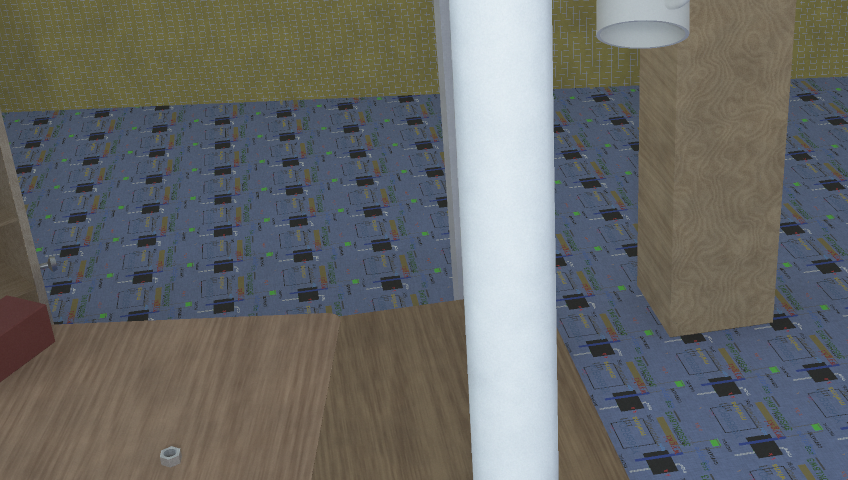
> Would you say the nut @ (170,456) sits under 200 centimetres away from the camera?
Yes.
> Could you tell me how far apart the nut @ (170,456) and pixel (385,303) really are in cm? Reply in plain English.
In the real scene, the nut @ (170,456) and pixel (385,303) are separated by 167.8 centimetres, point to point.
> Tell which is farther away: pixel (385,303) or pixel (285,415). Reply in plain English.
Of pixel (385,303) and pixel (285,415), the one with the larger depth is pixel (385,303).
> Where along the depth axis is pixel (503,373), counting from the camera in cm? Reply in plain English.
The estimated depth of pixel (503,373) from the camera is 51.9 centimetres.
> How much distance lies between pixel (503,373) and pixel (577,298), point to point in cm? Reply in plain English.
Between pixel (503,373) and pixel (577,298), the distance is 216.8 centimetres.
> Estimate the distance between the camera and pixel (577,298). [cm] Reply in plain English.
The image puts pixel (577,298) at a depth of 266.4 centimetres.
